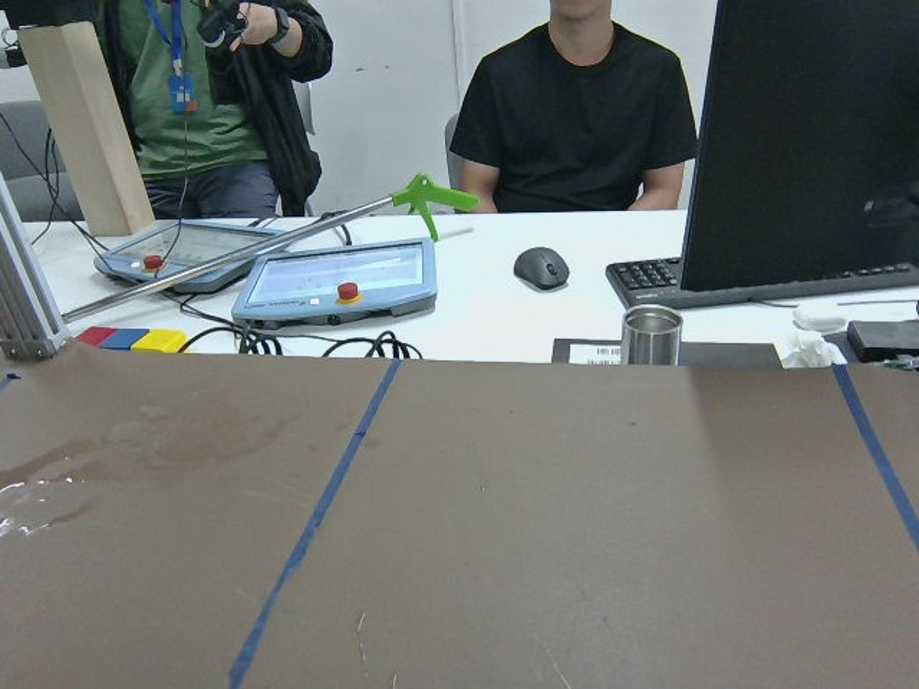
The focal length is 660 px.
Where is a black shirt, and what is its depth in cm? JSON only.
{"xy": [572, 135], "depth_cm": 140.9}
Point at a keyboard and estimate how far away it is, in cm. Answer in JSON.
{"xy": [639, 280], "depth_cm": 94.5}
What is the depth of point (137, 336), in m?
0.866
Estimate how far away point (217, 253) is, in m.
1.133
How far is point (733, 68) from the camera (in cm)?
53.8
